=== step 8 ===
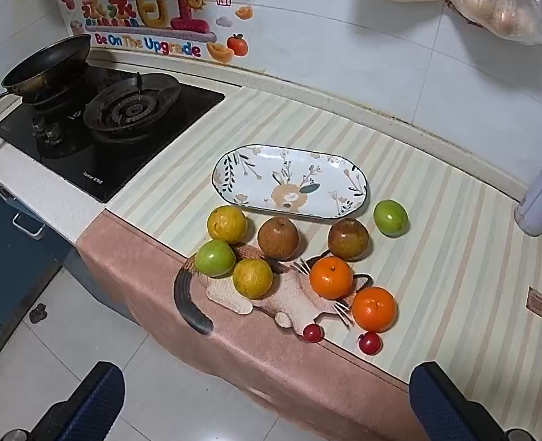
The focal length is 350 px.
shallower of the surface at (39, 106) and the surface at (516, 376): The surface at (516, 376)
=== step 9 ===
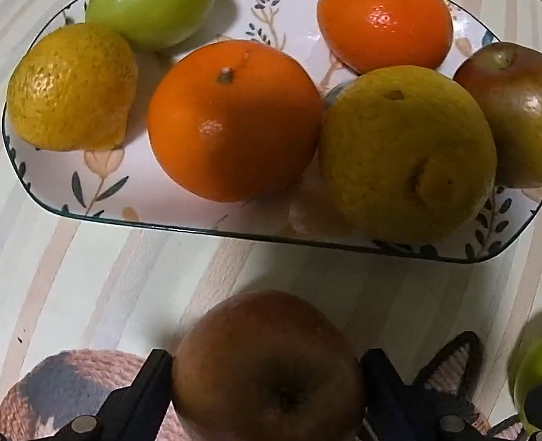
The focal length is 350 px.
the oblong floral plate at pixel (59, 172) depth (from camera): 134 mm
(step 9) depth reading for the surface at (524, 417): 105 mm
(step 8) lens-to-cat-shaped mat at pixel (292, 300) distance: 505 mm
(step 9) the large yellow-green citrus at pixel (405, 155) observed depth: 87 mm
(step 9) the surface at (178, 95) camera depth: 104 mm
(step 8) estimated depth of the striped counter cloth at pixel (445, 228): 581 mm
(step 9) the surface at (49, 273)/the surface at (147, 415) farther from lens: The surface at (49, 273)
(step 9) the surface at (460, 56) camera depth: 162 mm
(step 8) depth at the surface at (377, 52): 613 mm
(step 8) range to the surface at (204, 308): 499 mm
